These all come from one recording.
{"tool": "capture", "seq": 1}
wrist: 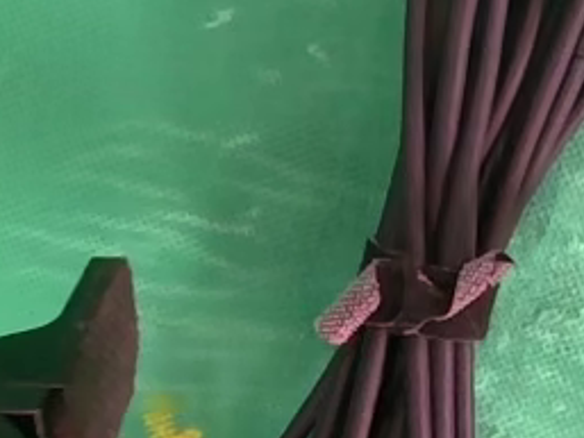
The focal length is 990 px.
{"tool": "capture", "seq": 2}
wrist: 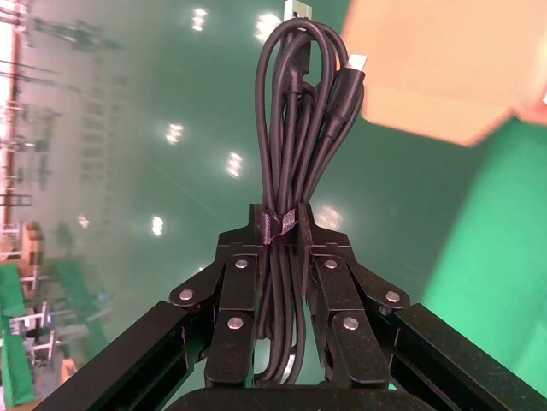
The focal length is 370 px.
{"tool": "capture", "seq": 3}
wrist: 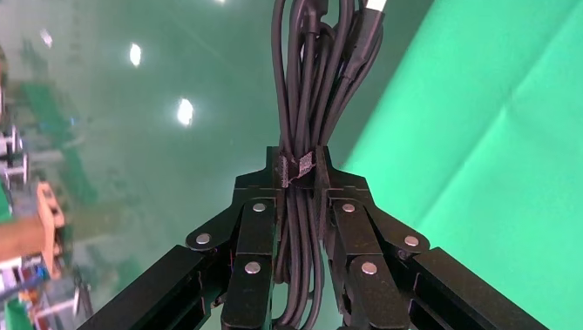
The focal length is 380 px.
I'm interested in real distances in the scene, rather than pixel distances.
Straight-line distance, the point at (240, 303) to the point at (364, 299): 2.7 cm.
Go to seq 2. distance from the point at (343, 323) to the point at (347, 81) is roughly 9.8 cm
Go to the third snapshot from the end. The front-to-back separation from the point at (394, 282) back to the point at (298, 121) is 3.7 cm.
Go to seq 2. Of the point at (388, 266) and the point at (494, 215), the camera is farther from the point at (388, 266).
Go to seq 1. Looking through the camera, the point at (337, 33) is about 22.3 cm away.
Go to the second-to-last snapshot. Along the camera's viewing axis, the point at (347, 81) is 15.0 cm out.
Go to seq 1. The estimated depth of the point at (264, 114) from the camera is 22.6 cm.
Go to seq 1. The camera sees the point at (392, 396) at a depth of 19.8 cm.
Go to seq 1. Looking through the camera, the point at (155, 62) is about 22.6 cm away.
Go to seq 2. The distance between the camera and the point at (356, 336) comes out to 8.9 cm.
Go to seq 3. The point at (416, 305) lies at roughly 10.6 cm from the camera.
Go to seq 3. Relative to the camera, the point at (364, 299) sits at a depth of 8.5 cm.
